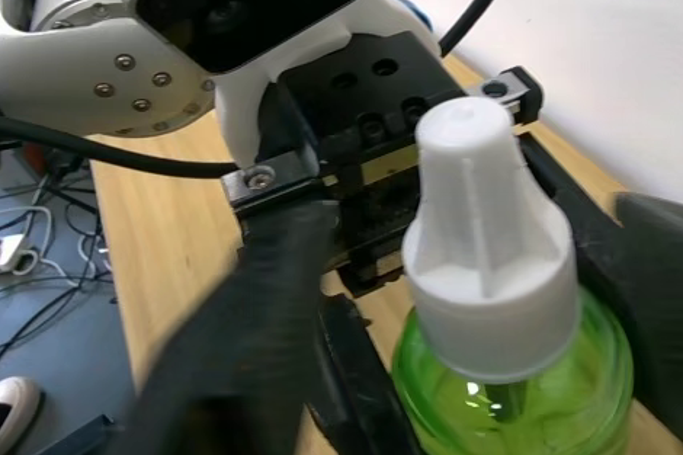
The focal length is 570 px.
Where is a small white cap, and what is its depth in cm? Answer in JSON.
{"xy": [487, 252], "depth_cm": 8.2}
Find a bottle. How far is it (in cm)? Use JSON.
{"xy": [512, 368], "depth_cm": 8.8}
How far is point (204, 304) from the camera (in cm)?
7.5
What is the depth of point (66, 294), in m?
1.029
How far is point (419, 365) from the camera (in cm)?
9.7
